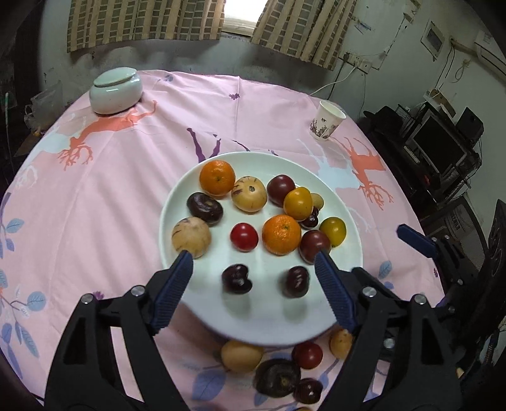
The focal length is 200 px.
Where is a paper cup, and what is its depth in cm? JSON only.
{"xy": [329, 116], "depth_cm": 38.3}
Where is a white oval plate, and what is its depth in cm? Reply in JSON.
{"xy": [261, 317], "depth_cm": 17.9}
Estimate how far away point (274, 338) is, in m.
0.149
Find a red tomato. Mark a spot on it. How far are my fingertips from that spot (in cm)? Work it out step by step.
Where the fingertips would meet: pixel (252, 251), depth ≈ 13.1 cm
Red tomato: pixel (243, 234), depth ≈ 20.6 cm
Forward = object depth - fingertip depth = 20.6 - 13.1 = 7.5 cm
Right of the fingertips ≈ -1.0 cm
Down from the fingertips ≈ 0.1 cm
Distance = √(forward² + right² + down²) = √(7.5² + (-1.0)² + 0.1²) = 7.6 cm
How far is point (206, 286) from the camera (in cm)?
18.4
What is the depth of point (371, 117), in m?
1.042
